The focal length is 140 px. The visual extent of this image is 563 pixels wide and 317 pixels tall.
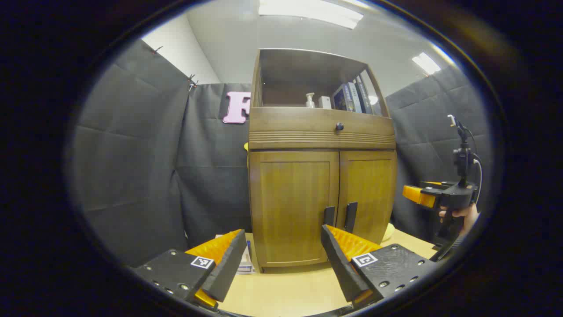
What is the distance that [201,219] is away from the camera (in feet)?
2.104

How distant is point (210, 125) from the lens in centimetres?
67.1

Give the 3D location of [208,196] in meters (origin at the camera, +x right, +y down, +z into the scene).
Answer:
(-0.388, 0.224, 0.651)

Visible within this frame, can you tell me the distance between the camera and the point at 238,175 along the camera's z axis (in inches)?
26.27

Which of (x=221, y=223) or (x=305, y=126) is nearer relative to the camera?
(x=305, y=126)

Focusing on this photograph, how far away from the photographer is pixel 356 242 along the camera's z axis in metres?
0.082

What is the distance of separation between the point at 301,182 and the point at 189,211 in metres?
0.746

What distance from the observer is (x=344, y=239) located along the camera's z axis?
9.3 cm

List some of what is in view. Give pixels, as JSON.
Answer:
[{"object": "bench", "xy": [286, 290]}]

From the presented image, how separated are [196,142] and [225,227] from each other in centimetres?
55.6

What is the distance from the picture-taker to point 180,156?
0.651m

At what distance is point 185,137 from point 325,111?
2.433 feet

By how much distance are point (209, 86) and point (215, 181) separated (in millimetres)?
657

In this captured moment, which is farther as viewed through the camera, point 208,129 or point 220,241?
point 208,129

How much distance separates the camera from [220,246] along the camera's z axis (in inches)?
3.40

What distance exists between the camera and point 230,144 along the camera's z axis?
2.209ft

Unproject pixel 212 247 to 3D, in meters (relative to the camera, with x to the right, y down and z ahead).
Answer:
(-0.056, 0.081, 0.083)
